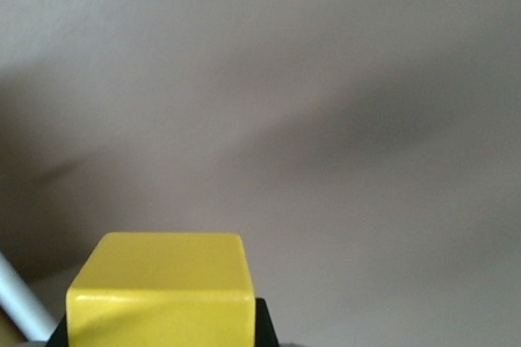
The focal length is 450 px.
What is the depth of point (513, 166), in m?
0.374
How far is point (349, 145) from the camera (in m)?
0.371
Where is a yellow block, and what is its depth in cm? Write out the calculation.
Pixel: (159, 303)
Edges: (69, 334), (253, 334)
Span in the image = 253 - 69 = 184 px
Real span ≈ 5.0 cm
Depth = focal length * real span / span in the image = 450 * 5.0 / 184 = 12.2 cm
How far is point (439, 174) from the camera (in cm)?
37.8
